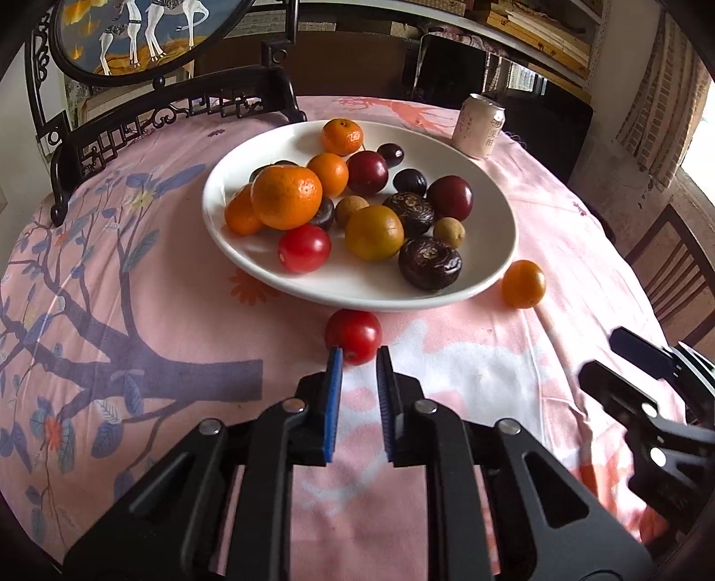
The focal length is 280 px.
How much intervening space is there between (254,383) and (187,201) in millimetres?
175

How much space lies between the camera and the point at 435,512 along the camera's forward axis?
0.131ft

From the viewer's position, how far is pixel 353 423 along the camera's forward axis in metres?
0.127

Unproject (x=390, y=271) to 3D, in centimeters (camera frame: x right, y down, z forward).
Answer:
(2.2, -0.8, 18.1)

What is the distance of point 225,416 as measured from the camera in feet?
0.392

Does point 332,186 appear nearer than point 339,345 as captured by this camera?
No

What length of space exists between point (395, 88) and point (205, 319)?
1.089 meters

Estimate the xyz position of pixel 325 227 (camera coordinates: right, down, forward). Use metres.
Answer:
(-0.021, -0.037, 0.181)

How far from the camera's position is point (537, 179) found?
333 millimetres

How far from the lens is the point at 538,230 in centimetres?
25.1

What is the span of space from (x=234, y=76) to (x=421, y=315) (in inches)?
15.39

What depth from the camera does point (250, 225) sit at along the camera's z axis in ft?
0.545

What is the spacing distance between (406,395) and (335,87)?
110.1 cm

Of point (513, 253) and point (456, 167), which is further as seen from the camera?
point (456, 167)

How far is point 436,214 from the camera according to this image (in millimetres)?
206

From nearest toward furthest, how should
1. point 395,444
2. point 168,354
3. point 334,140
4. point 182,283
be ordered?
1. point 395,444
2. point 168,354
3. point 182,283
4. point 334,140

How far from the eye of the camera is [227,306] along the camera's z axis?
15.5cm

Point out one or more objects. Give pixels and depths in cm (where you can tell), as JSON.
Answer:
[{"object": "loose red tomato", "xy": [353, 335], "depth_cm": 13.3}, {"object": "loose orange-yellow fruit", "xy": [524, 284], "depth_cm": 17.0}, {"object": "beverage can", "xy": [479, 126], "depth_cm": 30.6}, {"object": "wooden chair", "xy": [670, 267]}, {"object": "white plate", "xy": [250, 264], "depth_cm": 13.5}]
